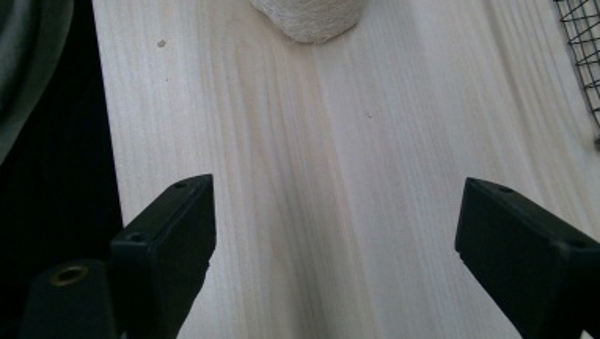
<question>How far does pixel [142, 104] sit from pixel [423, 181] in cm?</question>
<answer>around 14.8 centimetres</answer>
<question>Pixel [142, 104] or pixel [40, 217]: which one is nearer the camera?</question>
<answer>pixel [142, 104]</answer>
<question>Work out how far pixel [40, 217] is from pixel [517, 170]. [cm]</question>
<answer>around 30.0 centimetres</answer>
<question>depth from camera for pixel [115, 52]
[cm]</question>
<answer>around 17.7 centimetres</answer>
